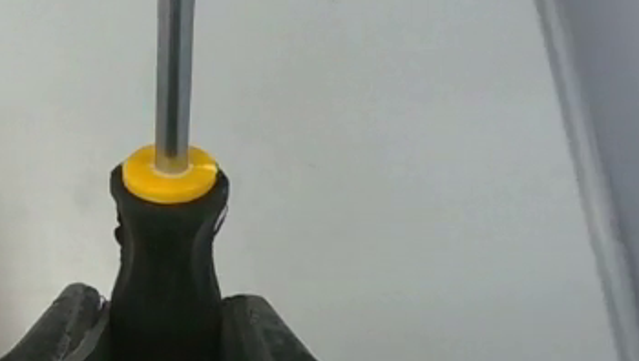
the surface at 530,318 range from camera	0.56 metres.
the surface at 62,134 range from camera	0.53 metres.
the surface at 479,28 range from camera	0.59 metres.
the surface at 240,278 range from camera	0.53 metres.
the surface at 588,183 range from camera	0.58 metres.
